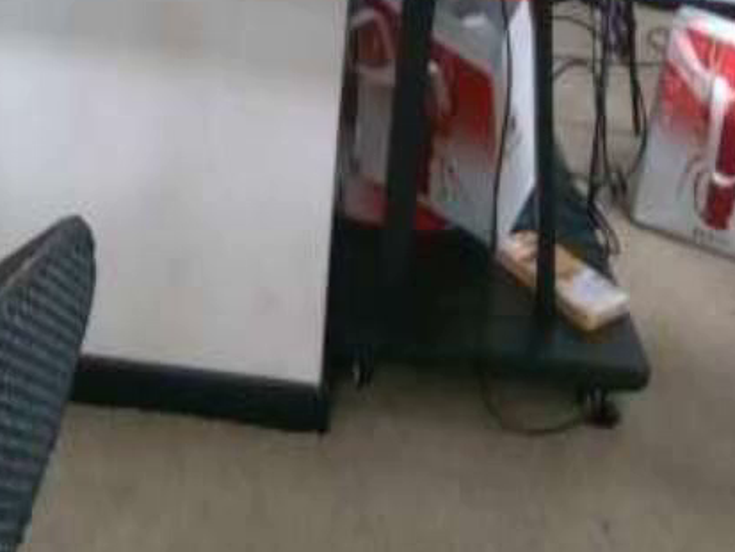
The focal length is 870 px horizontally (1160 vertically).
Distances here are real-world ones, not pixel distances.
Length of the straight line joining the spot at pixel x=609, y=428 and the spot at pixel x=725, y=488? 15 centimeters
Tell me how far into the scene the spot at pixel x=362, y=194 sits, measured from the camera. 125 centimeters
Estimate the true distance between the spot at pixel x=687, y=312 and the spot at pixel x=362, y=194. 56 centimeters
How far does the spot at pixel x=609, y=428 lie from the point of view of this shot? 114 centimeters
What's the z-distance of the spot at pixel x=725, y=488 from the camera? 109 centimeters
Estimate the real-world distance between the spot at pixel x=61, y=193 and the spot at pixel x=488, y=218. 57 centimeters
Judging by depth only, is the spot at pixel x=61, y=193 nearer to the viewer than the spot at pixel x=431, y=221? Yes
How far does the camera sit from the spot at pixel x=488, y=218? 121 centimeters
